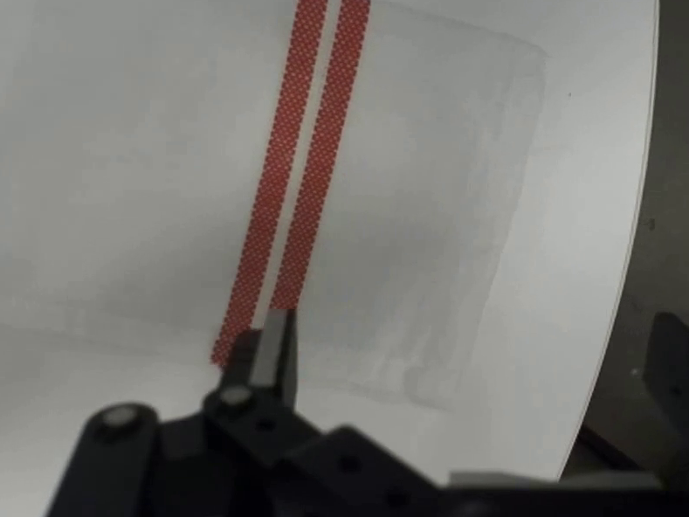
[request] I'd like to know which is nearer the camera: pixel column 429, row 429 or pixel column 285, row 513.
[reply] Pixel column 285, row 513
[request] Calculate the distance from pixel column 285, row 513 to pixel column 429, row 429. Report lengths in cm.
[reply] 16.4 centimetres
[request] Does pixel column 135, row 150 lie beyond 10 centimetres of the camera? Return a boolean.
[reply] True
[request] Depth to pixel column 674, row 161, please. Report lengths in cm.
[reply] 105.3 centimetres
